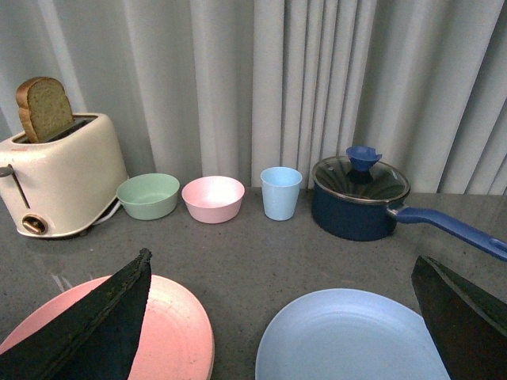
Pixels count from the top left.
In the camera's view, which direction should the gripper travel to get farther from the dark blue saucepan at (368, 218), right or left?
[1] left
[2] right
[1] left
Suppose the light blue plate at (351, 334) gets bumped leftward in the photo. Does that move it toward the centre?
[1] yes
[2] no
[1] yes
